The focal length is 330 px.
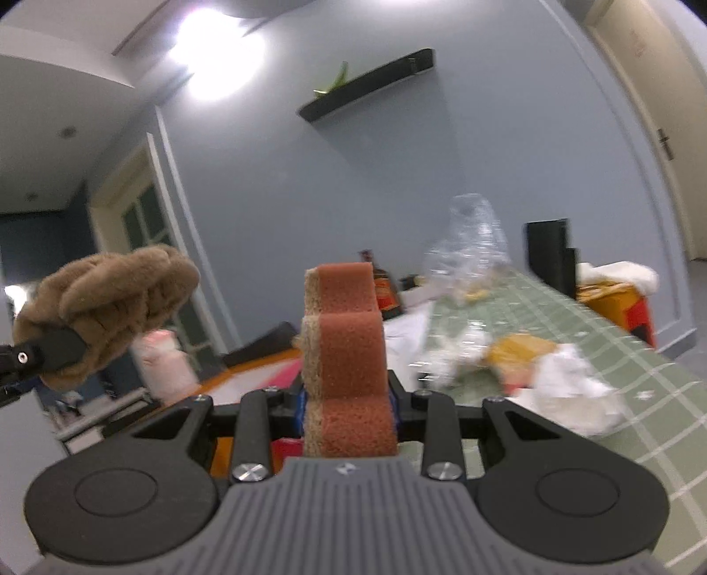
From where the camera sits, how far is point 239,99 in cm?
131.5

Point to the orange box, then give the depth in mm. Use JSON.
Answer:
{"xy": [248, 376], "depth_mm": 599}

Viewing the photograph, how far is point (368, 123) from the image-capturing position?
1190 mm

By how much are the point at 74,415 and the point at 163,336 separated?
77.41 inches

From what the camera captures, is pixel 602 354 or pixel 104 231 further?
pixel 104 231

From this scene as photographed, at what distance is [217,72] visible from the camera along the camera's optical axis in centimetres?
131.7

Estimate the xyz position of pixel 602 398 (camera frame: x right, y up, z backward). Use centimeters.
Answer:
(19.1, -7.4, -18.6)

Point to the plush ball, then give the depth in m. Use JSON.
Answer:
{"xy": [111, 304], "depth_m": 0.144}

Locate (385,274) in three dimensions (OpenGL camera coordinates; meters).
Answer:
(0.128, 0.085, -1.116)

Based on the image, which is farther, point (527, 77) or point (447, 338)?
point (527, 77)

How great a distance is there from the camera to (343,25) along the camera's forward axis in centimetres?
111.3

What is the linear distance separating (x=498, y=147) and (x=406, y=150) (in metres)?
0.361

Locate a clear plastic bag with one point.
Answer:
(469, 247)

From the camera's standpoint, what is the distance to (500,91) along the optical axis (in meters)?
1.016

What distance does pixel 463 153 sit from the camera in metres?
1.115

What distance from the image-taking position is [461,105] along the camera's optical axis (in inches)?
42.34

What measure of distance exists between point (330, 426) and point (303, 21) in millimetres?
1738

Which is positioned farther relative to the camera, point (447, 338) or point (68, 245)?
point (68, 245)

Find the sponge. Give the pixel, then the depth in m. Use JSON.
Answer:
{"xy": [349, 354], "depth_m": 0.109}

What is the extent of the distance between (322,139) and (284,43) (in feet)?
1.931

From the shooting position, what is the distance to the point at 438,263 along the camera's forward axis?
0.889 metres

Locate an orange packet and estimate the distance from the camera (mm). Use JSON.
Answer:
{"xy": [517, 350], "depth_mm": 353}

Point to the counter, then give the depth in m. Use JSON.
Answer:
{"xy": [597, 327], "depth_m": 0.353}
